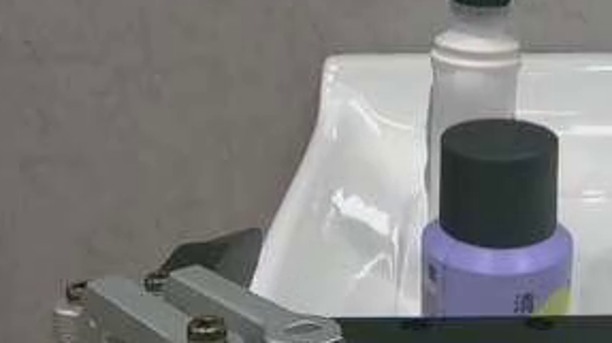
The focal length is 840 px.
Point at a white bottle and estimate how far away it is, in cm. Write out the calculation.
Location: (476, 56)
Edge pixels: (431, 95), (514, 100)
Apparent span = √((514 - 431)² + (100 - 95)²) = 83 px
Physical span ≈ 3.6 cm
Depth = focal length · physical span / apparent span = 840 · 3.6 / 83 = 36.4 cm
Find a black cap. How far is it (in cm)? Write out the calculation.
Location: (500, 162)
Edge pixels: (498, 120), (498, 248)
Apparent span = 248 - 120 = 128 px
Physical span ≈ 3.8 cm
Depth = focal length · physical span / apparent span = 840 · 3.8 / 128 = 24.9 cm
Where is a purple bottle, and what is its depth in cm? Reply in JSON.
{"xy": [500, 248], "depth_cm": 23.1}
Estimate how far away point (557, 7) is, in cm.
55.2
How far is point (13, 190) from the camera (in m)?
0.592
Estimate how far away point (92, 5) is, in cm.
55.9
